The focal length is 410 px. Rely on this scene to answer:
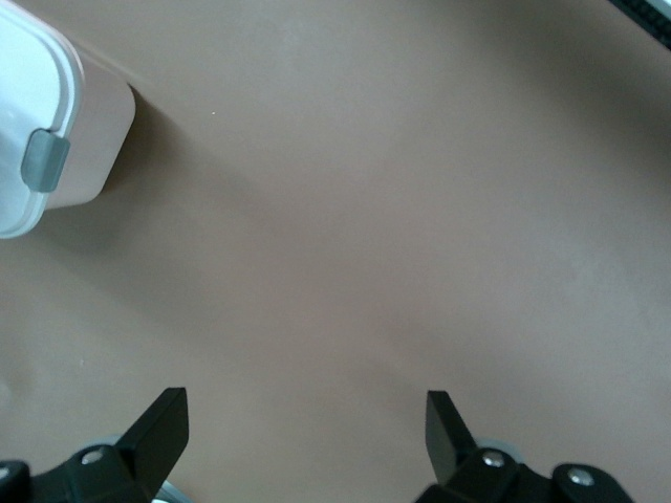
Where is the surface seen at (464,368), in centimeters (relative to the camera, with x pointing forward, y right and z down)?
(56.1, 17.6, 16.0)

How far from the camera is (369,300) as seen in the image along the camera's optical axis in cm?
56.4

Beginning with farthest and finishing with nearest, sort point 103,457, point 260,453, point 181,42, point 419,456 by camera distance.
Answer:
point 260,453, point 419,456, point 181,42, point 103,457

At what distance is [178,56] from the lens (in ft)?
1.783

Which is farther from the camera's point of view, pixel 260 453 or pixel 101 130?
pixel 260 453

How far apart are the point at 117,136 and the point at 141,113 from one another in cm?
5.2

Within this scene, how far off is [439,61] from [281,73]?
20.2 centimetres

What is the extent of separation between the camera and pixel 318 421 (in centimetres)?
60.7

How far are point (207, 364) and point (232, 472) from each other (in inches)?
7.32

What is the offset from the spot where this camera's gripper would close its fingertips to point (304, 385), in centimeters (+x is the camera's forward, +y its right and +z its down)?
(43.6, -3.9, 13.6)

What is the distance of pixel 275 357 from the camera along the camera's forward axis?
1.967ft

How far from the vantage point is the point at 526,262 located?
525mm

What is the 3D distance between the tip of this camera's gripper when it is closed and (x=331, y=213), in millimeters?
403

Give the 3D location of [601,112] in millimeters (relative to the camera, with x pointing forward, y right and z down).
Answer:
(483, 316, -169)

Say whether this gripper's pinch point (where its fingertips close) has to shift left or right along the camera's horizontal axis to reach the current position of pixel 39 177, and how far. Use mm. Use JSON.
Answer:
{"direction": "left", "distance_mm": 291}

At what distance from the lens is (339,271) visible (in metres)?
0.563

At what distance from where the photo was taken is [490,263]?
1.745 feet

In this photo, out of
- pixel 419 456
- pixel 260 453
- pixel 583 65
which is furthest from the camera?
pixel 260 453

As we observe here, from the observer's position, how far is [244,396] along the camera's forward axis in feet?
2.027

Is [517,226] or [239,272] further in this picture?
[239,272]

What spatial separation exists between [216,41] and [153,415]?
21.01 inches

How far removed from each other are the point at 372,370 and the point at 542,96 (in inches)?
16.53

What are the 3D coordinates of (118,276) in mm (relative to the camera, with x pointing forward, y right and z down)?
(614, -334, 35)

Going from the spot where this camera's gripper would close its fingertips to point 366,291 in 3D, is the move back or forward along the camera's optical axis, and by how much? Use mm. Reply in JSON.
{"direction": "forward", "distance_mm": 398}

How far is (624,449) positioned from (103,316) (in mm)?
780

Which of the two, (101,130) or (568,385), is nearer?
(101,130)

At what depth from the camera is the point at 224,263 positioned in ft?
1.920
